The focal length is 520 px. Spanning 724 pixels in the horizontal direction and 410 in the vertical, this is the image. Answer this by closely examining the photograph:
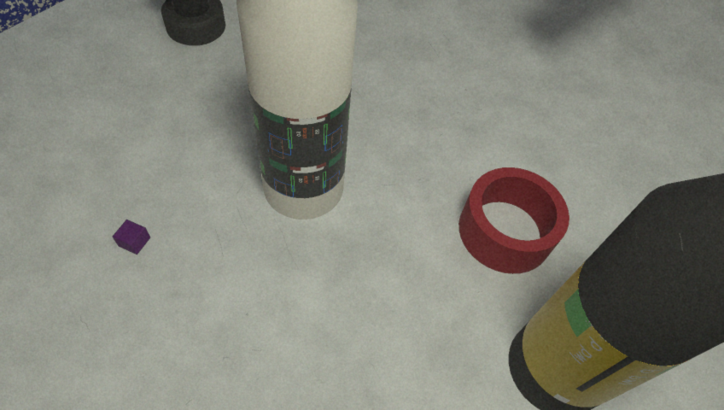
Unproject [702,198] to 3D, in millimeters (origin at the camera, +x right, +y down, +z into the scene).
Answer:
(174, -3, 266)

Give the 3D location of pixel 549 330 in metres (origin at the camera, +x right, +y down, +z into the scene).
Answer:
(0.143, 0.095, 0.398)

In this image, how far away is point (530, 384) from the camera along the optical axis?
44.7 centimetres

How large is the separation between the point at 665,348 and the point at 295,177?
1.053 ft

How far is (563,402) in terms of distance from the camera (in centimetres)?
42.8

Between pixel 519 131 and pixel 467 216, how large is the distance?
179mm

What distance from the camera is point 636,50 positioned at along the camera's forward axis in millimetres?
747

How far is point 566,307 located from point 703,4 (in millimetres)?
714

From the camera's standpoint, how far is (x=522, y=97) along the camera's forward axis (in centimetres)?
67.7

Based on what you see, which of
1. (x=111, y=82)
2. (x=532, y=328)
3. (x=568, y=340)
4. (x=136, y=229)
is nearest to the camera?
(x=568, y=340)

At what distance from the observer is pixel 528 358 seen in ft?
1.438

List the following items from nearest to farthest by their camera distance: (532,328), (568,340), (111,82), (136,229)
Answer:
1. (568,340)
2. (532,328)
3. (136,229)
4. (111,82)

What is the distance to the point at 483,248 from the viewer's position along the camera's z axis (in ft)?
1.703

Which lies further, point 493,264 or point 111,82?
point 111,82

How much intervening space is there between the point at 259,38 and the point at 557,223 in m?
0.332

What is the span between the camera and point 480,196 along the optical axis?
1.723 feet

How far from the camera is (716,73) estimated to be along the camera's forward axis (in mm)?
733

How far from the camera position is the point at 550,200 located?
1.753 ft

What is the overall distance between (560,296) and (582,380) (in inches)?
2.48

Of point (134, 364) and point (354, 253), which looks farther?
point (354, 253)

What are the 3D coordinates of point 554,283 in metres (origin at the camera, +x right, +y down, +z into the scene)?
(0.196, 0.080, 0.532)

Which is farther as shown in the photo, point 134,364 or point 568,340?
point 134,364

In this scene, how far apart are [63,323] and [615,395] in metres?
0.470
